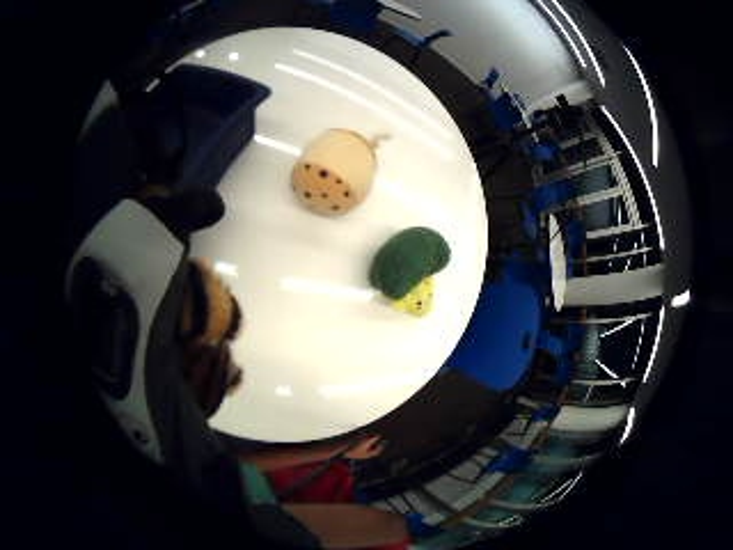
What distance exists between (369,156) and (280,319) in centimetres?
27.2

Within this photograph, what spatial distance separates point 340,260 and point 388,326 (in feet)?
0.497

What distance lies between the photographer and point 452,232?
391mm

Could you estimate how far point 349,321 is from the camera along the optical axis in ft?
0.925

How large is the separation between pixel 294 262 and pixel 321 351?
15.1cm

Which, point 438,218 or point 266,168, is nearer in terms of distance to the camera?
point 266,168

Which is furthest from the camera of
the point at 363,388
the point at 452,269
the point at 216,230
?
the point at 452,269

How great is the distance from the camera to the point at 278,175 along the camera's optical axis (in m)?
0.234

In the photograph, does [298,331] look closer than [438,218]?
Yes

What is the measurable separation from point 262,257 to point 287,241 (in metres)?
0.045

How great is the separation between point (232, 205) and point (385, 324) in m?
0.327

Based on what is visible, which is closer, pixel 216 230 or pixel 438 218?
pixel 216 230

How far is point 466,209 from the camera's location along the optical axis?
420 mm

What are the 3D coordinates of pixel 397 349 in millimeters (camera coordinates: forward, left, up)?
(316, -49, -167)

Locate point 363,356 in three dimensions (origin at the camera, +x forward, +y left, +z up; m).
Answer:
(0.286, 0.016, -0.164)

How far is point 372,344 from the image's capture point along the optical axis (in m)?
0.295

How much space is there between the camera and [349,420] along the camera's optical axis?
0.261m

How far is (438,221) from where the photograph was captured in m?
0.371

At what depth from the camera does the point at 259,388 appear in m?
0.210

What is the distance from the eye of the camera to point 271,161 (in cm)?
22.8

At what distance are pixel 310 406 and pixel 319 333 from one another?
143 millimetres

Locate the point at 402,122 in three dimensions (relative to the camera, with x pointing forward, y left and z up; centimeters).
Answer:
(33.7, -7.2, 34.3)

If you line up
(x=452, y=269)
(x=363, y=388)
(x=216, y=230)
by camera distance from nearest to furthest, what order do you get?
(x=216, y=230) → (x=363, y=388) → (x=452, y=269)
